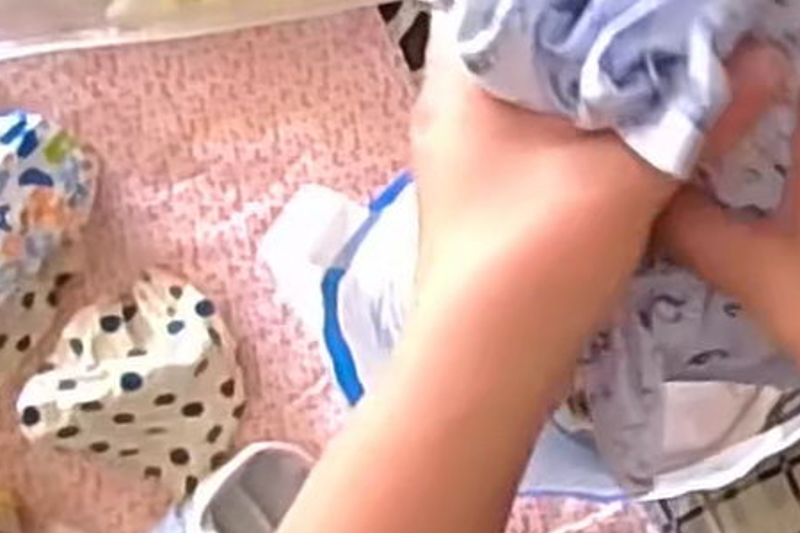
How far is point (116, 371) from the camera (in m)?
0.711
